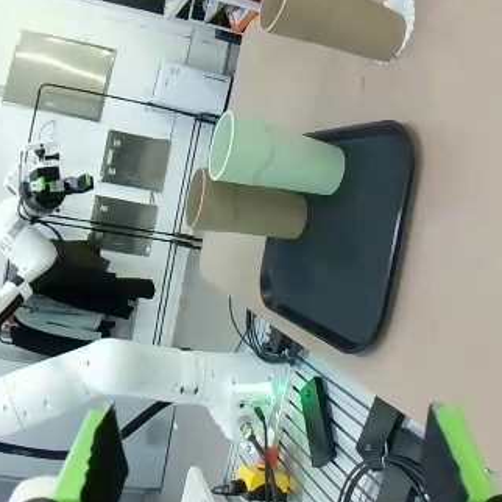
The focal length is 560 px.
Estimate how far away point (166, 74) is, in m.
4.331
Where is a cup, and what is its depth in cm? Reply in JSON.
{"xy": [251, 152], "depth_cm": 64.3}
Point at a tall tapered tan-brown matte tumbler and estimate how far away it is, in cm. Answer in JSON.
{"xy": [304, 7], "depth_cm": 54.8}
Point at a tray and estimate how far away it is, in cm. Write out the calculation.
Location: (328, 279)
Opposite edges: (312, 334), (366, 124)
Apparent span = √((366 - 312)² + (334 - 124)²) = 217 px
Actual span ≈ 26.8 cm
Depth = focal length · actual span / apparent span = 560 · 26.8 / 217 = 69.2 cm
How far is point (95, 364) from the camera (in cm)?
95.3
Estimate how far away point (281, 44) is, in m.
0.988
